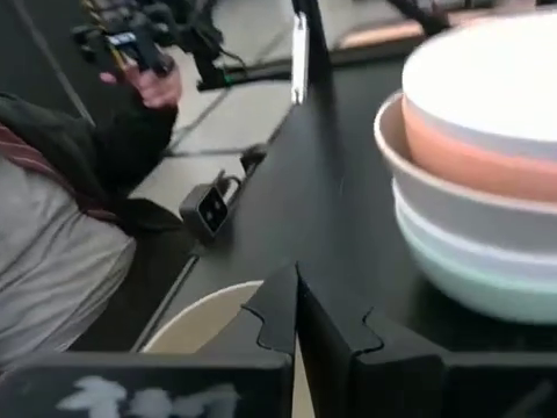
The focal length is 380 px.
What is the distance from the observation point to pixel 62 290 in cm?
57.2

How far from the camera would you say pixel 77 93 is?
2.278 metres

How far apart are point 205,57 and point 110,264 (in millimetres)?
457

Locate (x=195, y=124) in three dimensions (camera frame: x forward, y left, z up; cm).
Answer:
(297.0, 66.8, 67.3)

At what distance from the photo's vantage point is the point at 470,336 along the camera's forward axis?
0.259m

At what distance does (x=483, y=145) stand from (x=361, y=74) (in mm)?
500

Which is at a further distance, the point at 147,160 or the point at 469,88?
the point at 147,160

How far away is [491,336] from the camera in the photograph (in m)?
0.255

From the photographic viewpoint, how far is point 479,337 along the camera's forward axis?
257 mm

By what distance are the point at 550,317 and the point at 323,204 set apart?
0.754ft

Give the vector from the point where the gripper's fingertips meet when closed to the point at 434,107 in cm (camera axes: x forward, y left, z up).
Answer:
(8.9, -7.6, 7.2)

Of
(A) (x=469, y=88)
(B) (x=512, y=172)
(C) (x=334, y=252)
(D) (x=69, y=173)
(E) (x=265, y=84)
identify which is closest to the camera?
(B) (x=512, y=172)

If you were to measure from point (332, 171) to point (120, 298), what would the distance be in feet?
1.442

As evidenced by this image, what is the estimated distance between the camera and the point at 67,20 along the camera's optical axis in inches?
81.04

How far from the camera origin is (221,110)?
303.4 cm

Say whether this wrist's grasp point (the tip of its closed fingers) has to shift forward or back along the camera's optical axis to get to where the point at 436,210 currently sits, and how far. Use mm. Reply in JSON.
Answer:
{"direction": "forward", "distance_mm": 95}

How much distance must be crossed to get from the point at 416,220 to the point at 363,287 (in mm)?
104

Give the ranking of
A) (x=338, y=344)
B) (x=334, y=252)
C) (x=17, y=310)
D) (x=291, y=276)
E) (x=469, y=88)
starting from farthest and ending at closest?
(x=17, y=310) → (x=334, y=252) → (x=469, y=88) → (x=291, y=276) → (x=338, y=344)

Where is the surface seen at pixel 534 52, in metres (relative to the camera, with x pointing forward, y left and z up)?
(0.212, -0.140, 0.086)

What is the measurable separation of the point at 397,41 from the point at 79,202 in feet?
2.091

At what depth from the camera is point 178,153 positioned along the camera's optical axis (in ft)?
8.748

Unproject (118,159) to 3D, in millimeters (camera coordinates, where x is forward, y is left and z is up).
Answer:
(757, 331, 102)

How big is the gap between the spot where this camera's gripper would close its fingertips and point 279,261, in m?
0.256

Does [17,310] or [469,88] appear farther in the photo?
[17,310]

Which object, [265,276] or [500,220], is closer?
[500,220]

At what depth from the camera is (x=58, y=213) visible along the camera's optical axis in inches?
23.43

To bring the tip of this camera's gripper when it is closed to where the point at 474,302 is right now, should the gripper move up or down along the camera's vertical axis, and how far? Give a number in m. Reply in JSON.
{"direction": "down", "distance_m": 0.038}
